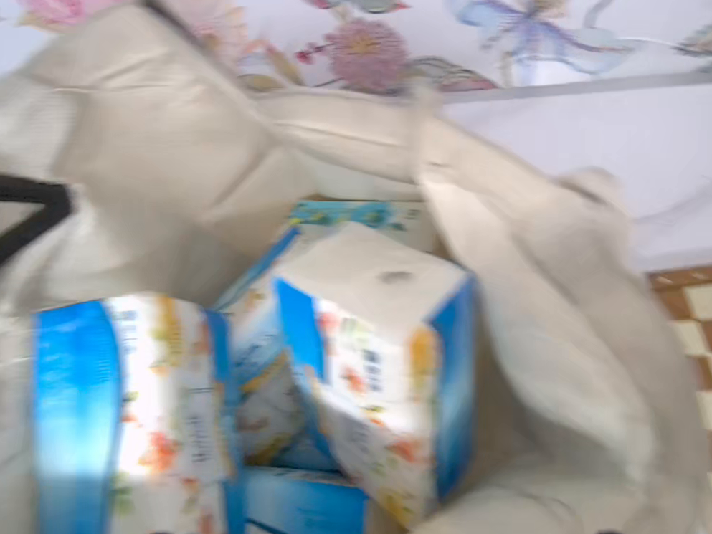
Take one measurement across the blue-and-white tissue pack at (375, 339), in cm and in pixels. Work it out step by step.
Real span ≈ 13.9 cm
Edge pixels: (375, 231), (375, 498)
Apparent span = 498 − 231 = 267 px
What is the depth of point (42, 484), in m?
0.21
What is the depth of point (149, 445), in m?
0.21
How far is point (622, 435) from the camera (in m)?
0.19
